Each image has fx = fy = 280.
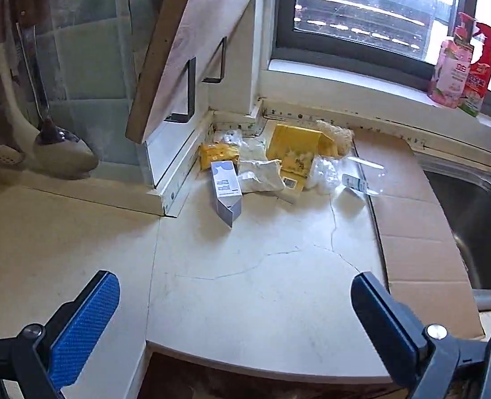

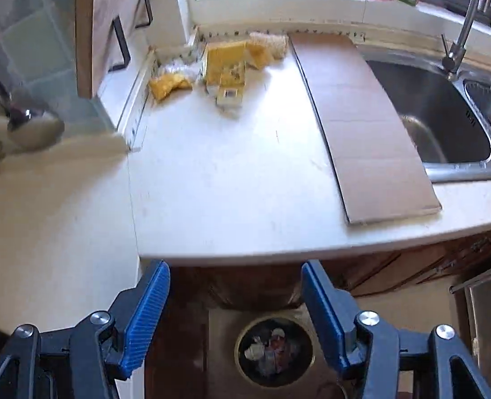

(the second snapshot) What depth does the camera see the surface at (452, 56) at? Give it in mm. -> 527 mm
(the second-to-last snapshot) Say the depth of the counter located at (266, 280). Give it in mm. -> 340 mm
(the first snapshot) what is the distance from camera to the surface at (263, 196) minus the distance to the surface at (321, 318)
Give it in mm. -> 156 mm
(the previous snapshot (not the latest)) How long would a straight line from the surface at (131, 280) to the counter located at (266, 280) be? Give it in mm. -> 174 mm
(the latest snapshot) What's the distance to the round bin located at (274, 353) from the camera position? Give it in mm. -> 908 mm
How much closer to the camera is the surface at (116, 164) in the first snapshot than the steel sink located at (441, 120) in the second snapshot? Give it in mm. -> 293 mm
